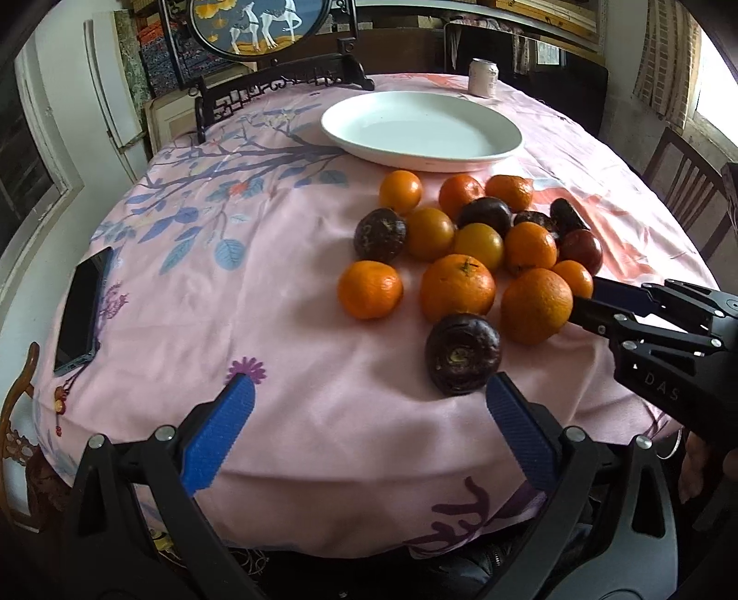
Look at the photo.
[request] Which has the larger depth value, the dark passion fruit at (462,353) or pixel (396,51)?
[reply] pixel (396,51)
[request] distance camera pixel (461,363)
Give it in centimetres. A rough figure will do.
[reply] 13
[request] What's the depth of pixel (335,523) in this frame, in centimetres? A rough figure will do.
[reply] 10
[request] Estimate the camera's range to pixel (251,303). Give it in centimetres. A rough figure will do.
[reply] 18
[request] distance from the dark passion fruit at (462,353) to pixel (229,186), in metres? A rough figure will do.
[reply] 0.30
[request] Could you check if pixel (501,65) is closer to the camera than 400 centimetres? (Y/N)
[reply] Y
